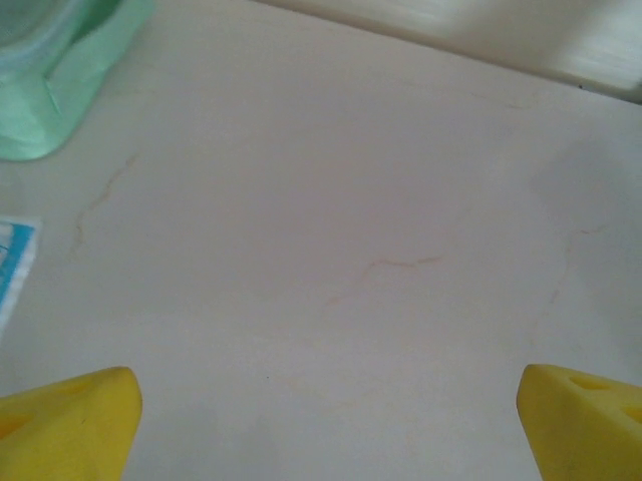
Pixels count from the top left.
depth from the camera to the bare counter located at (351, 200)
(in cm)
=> roughly 34.9 centimetres
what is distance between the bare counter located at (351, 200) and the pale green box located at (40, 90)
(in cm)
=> roughly 23.6 centimetres
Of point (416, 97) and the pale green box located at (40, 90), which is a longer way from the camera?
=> point (416, 97)
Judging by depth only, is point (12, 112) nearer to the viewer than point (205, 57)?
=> yep
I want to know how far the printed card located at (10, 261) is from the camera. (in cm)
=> roughly 25.0 centimetres
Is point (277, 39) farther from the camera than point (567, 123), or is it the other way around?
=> point (567, 123)
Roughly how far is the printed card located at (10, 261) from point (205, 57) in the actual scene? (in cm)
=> roughly 23.9 centimetres
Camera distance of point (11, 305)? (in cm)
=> roughly 24.1 centimetres
